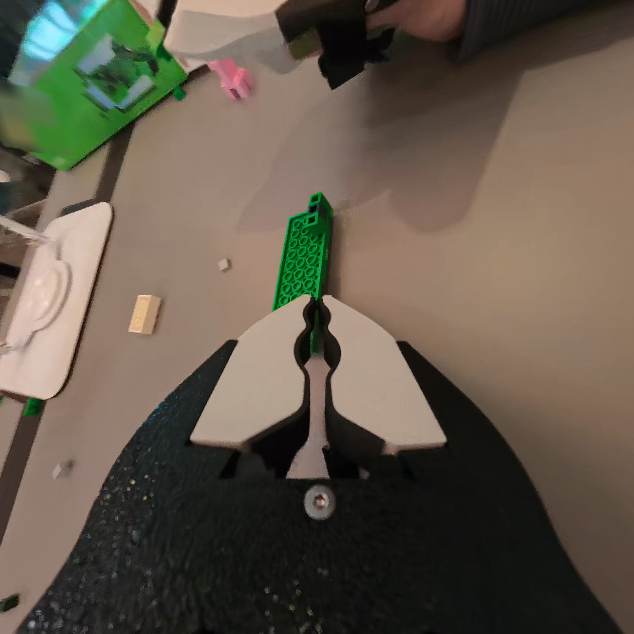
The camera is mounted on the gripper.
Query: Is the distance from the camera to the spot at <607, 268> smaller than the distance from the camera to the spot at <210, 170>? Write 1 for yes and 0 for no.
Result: 1
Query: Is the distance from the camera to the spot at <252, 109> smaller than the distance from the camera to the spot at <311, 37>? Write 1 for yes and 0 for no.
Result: 0
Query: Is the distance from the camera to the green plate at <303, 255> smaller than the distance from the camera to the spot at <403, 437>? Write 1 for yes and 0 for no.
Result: 0
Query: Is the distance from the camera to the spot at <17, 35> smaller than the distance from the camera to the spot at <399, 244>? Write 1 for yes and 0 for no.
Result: 0
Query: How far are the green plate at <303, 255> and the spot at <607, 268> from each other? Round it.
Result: around 0.14 m
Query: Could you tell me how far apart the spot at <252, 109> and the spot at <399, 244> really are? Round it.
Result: around 0.20 m
